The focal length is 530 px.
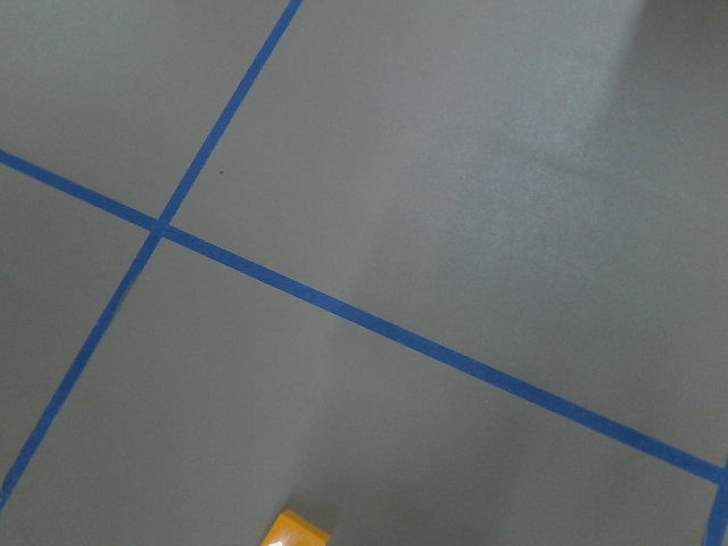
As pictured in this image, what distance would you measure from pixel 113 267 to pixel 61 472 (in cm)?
13.9

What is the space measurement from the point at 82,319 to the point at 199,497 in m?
0.149

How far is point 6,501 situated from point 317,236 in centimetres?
26.6

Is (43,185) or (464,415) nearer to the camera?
(464,415)

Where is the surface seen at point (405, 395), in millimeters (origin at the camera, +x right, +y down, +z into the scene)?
(25, 79, 333)

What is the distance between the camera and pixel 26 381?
14.16 inches

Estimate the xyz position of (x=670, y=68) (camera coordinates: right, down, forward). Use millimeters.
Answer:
(220, -146, 377)

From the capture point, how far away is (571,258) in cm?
34.7

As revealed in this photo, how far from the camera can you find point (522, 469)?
315mm

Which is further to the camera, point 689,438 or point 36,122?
point 36,122

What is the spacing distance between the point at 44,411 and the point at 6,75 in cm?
28.2

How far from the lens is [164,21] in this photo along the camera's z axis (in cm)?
43.3

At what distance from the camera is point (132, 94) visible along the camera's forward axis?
0.416 metres

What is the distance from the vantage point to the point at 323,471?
32.5 centimetres

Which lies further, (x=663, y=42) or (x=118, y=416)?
(x=663, y=42)

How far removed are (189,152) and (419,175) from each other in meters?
0.174

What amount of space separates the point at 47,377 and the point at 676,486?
405 millimetres

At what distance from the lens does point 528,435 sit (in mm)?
320

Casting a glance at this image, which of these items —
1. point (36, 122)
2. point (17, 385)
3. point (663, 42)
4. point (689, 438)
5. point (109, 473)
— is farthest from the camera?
point (36, 122)

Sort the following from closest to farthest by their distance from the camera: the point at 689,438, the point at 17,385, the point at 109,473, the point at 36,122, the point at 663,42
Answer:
the point at 689,438, the point at 109,473, the point at 17,385, the point at 663,42, the point at 36,122

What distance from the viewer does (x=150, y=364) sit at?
35.5cm

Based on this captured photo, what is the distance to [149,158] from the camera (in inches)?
15.71

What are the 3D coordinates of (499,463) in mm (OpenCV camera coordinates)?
(81, 116, 317)
